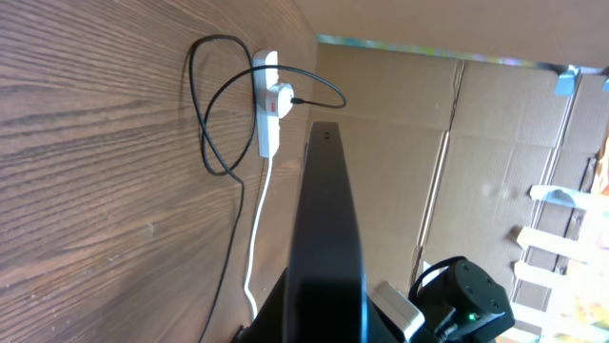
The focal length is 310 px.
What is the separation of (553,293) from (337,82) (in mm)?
944

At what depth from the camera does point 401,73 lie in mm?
955

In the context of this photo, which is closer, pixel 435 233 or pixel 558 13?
pixel 558 13

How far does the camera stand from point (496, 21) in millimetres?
651

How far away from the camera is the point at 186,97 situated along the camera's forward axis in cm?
35.6

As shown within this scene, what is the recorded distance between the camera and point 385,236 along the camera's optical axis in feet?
3.367

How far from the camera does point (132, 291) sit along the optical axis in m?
0.324

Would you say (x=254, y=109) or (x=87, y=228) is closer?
(x=87, y=228)

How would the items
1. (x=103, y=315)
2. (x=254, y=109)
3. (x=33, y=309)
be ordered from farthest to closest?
(x=254, y=109) > (x=103, y=315) > (x=33, y=309)

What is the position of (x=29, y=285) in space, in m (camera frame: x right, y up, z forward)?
(-0.194, -0.080, 0.216)

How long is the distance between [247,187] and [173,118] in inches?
10.96

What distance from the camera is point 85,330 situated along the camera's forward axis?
0.271 meters

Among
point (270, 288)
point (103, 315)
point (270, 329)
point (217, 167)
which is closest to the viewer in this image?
point (270, 329)

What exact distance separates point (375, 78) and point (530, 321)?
91.6 centimetres

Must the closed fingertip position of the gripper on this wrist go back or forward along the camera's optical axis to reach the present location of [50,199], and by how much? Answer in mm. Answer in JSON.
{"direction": "forward", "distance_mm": 124}

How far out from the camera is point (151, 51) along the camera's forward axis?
28.8 cm

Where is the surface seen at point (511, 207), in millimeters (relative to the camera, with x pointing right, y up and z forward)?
(631, -107, 938)

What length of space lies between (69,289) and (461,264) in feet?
1.154

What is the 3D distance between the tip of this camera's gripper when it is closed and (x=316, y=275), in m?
0.036

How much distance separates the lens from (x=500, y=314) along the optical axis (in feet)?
0.916

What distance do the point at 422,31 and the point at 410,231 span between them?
0.595 metres

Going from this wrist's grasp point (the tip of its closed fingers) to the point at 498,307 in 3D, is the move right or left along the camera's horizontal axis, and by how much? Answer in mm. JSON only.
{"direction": "right", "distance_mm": 179}

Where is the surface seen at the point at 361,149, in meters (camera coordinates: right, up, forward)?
(0.181, 0.075, 1.005)

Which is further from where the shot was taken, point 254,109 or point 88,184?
point 254,109

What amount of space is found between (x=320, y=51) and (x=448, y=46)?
1.241ft

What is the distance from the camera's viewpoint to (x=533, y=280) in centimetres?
95.6

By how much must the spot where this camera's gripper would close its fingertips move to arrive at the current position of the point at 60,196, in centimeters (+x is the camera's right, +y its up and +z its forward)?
(-17.9, 1.6, 13.0)
